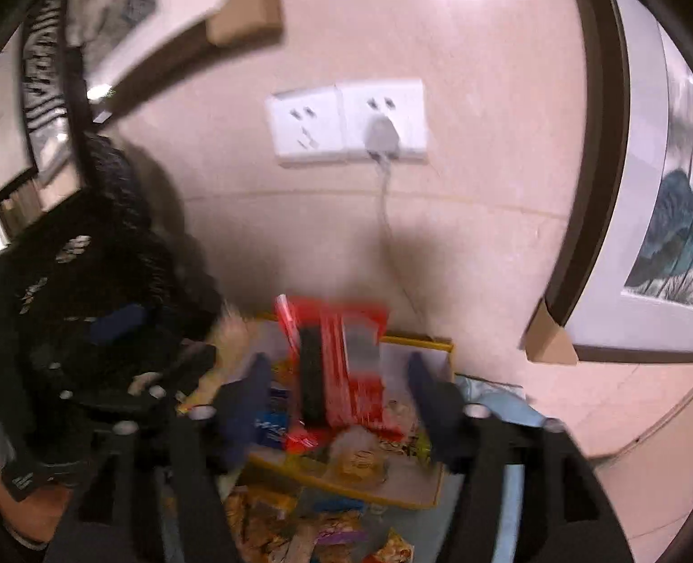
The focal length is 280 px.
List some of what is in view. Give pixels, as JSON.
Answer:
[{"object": "red packet", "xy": [339, 354]}]

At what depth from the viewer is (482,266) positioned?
307 millimetres

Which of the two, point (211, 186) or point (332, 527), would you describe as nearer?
point (332, 527)

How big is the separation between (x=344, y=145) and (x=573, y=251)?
0.270 meters

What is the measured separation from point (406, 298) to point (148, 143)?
488 mm

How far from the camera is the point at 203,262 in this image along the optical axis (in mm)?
478

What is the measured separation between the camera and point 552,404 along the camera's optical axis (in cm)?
42.3

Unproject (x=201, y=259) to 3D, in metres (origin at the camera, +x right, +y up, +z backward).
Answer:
(-0.273, 0.042, -0.475)

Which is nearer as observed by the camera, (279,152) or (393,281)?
(279,152)

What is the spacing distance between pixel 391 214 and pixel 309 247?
12.5 centimetres

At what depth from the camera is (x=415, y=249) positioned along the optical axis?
1.069 feet

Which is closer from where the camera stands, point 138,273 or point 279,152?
point 279,152

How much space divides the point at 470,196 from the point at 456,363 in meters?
0.288

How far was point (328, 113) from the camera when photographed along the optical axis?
248 mm

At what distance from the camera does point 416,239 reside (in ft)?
1.037

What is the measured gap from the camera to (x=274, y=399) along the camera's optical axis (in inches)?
15.97

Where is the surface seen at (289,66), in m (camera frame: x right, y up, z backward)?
(-0.059, 0.229, -0.224)

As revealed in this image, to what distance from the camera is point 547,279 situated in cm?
28.2
